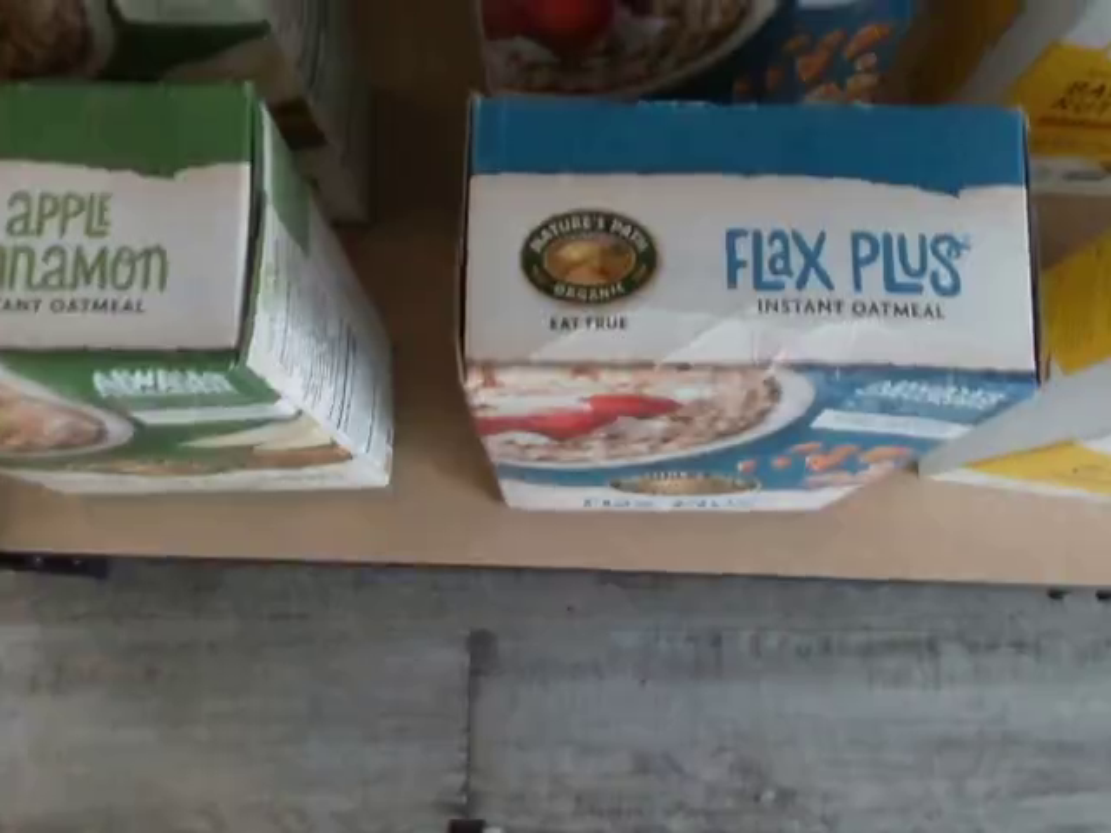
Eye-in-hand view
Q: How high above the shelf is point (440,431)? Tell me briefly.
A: Measured up from the shelf, point (440,431) is at 0.000 m.
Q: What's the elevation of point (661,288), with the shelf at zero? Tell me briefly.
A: Point (661,288) is 0.205 m above the shelf.
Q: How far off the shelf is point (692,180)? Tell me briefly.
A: Relative to the shelf, the height of point (692,180) is 0.203 m.
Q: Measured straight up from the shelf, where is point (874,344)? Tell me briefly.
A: Measured up from the shelf, point (874,344) is at 0.205 m.
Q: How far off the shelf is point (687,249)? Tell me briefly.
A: Relative to the shelf, the height of point (687,249) is 0.205 m.
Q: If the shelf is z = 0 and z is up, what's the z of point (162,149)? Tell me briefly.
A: Relative to the shelf, the height of point (162,149) is 0.200 m.
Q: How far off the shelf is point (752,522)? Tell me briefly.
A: Relative to the shelf, the height of point (752,522) is 0.000 m.
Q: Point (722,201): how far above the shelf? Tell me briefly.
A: Point (722,201) is 0.204 m above the shelf.
